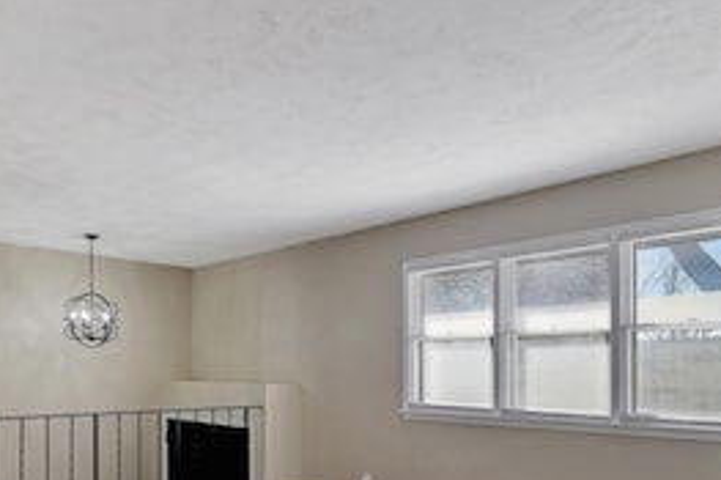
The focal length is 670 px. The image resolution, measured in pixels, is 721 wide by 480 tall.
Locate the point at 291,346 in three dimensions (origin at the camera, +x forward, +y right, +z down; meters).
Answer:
(6.70, -0.69, 1.12)

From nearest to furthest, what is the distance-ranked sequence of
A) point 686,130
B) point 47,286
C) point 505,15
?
point 505,15
point 686,130
point 47,286

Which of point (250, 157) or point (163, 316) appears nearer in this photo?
point (250, 157)

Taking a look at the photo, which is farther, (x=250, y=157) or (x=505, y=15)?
(x=250, y=157)

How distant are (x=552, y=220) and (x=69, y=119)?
304cm

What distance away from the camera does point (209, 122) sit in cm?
356

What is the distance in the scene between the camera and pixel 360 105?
335 centimetres

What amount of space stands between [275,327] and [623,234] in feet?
12.5

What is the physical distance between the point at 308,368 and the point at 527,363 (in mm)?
2440

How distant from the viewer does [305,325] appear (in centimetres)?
659

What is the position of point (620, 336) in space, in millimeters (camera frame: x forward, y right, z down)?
(4156, 1629, 628)

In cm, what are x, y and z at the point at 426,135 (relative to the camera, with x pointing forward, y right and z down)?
(376, 35, -52)

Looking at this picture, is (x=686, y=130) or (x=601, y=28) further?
(x=686, y=130)

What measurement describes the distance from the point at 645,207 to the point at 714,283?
0.62m

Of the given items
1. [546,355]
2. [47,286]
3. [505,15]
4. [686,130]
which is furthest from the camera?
[47,286]

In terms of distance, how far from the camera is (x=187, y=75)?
3.03 metres

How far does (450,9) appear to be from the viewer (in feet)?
8.30

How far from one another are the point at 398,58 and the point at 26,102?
1.77 meters

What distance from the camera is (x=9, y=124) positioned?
142 inches

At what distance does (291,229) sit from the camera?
6060mm

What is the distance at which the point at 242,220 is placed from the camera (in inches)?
226

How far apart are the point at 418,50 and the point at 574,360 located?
2.58m

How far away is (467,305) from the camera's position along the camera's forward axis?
530cm
